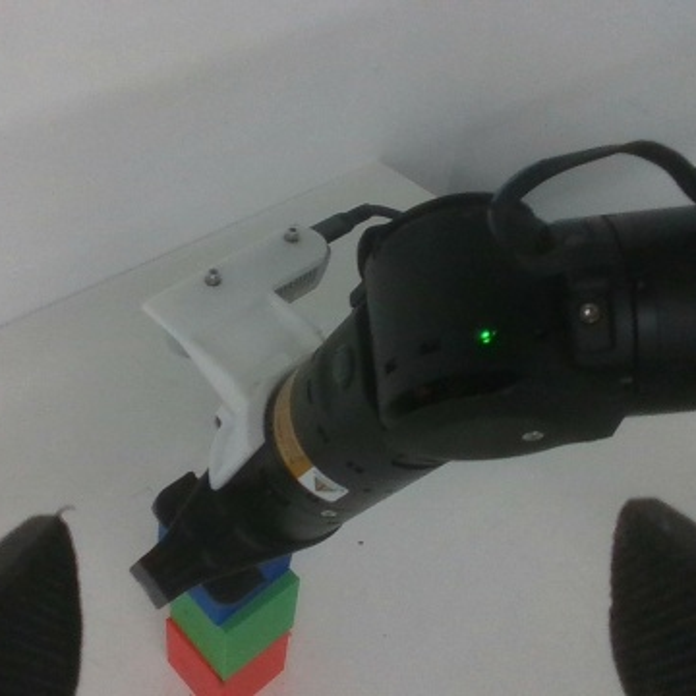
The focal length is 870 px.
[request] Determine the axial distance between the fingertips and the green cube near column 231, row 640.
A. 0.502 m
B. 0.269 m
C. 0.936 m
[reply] B
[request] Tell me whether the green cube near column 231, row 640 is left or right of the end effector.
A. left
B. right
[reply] A
